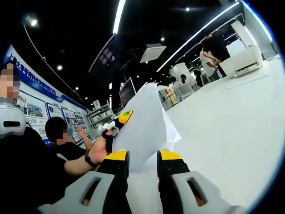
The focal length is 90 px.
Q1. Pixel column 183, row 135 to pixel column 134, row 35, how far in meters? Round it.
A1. 3.02 meters.

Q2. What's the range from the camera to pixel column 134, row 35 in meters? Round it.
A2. 2.18 meters.

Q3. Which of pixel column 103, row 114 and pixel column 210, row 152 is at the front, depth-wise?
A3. Pixel column 210, row 152.

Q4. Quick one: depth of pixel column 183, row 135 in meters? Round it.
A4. 0.22 meters.

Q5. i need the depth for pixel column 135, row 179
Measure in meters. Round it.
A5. 0.14 meters.

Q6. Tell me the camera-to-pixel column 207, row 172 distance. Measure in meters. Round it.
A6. 0.08 meters.

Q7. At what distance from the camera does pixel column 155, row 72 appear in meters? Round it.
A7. 5.32 meters.

